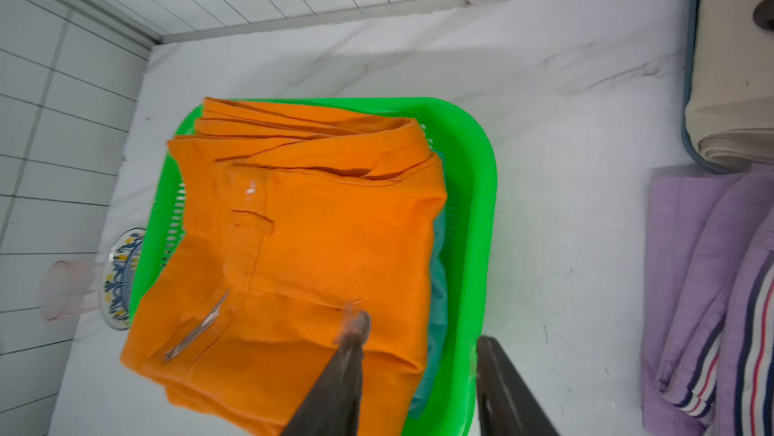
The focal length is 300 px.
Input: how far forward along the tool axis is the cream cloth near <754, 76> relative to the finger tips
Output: 7.1 inches
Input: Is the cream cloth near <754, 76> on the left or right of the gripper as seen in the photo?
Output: Right
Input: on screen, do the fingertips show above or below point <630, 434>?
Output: Above
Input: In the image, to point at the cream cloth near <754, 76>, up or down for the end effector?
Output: Up
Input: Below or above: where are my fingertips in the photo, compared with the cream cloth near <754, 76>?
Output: Below
